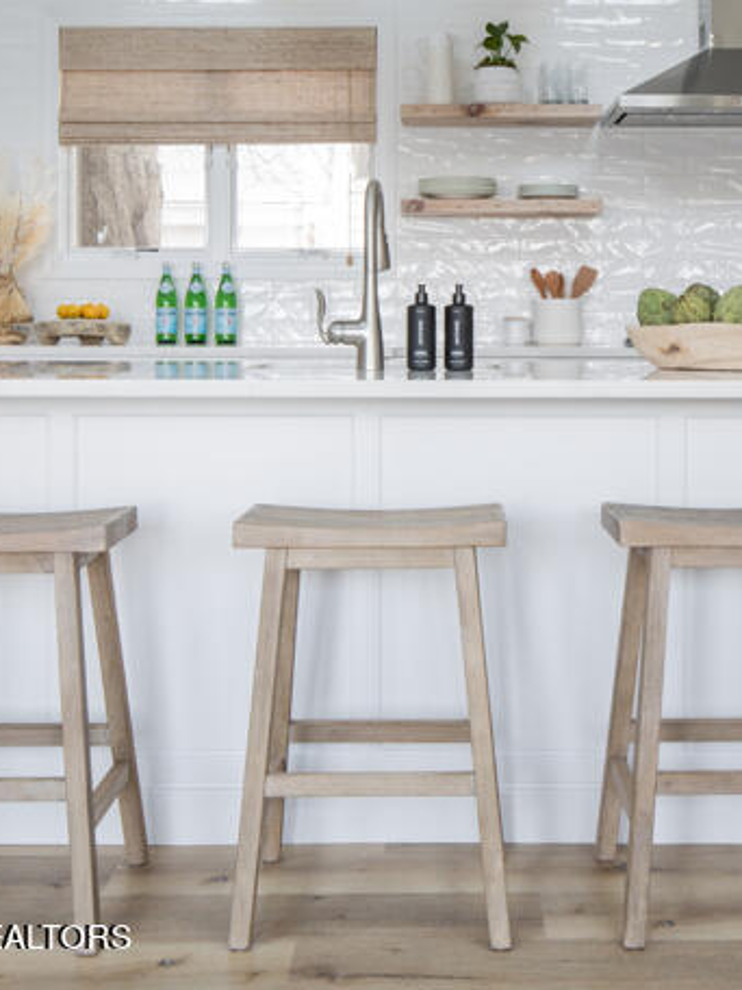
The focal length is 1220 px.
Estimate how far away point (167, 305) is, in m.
4.711
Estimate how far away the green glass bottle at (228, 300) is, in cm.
473.4
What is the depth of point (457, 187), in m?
4.492
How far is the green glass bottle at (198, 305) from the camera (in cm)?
471.9
